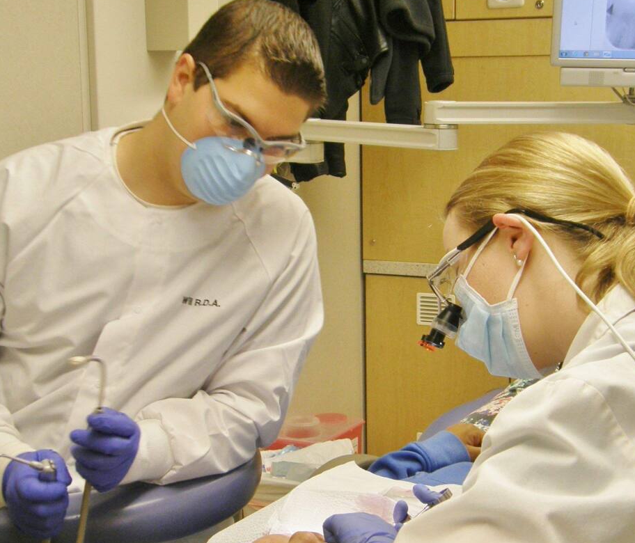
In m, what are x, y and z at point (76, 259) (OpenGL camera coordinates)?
(-0.46, 0.02, -1.71)

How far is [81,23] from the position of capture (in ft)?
7.22

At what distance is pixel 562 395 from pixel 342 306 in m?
2.73

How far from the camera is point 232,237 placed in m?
1.82

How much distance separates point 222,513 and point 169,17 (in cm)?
134

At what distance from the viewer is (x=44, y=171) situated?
1746 millimetres

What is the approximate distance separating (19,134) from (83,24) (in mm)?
324

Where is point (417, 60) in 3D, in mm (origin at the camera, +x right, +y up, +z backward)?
(345, 729, -3072)

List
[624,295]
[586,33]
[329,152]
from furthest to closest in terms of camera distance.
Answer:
1. [329,152]
2. [586,33]
3. [624,295]

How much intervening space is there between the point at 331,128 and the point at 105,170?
0.74 meters

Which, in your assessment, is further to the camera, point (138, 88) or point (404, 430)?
point (404, 430)

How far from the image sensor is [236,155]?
166 cm

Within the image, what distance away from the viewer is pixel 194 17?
2.34 m

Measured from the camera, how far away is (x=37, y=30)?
211cm

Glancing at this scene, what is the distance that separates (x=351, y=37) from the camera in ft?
9.71

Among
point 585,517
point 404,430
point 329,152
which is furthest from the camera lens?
point 404,430

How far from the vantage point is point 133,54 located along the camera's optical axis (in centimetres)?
235

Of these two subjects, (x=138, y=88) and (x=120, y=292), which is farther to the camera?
(x=138, y=88)

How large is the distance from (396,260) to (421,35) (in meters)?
1.04

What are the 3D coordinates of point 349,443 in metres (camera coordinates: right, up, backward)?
(0.10, -0.56, -2.86)

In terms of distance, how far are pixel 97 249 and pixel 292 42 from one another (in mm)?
543

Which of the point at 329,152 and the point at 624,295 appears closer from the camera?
the point at 624,295

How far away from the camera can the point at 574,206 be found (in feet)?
4.15
